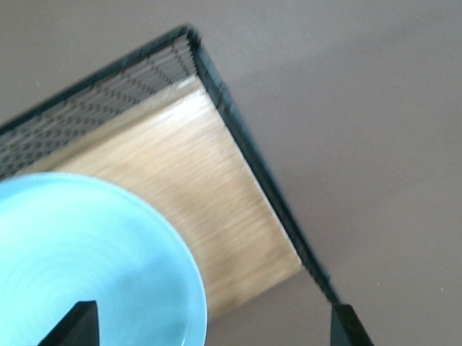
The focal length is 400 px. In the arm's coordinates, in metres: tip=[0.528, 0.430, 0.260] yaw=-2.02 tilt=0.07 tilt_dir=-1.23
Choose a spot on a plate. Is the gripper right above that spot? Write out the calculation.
Plate: pixel (39, 244)
Going straight down, the gripper lands at: (220, 245)
Error right in the picture ≈ -0.117 m
Error up in the picture ≈ 0.007 m
Picture right, in the arm's axes = (cos(yaw), sin(yaw)) = (cos(-2.02), sin(-2.02)) = (-0.434, -0.901)
Picture up, in the arm's axes = (-sin(yaw), cos(yaw)) = (0.901, -0.434)
Move = error right * picture right + error up * picture up = -0.117 * (-0.434, -0.901) + 0.007 * (0.901, -0.434) = (0.057, 0.102) m
Target = tip + move = (0.528, 0.430) + (0.057, 0.102) = (0.585, 0.532) m
Distance to move = sqrt(0.057^2 + 0.102^2) = 0.117 m
Lined up (within 0.02 m)? 0.117 >= 0.02, so no
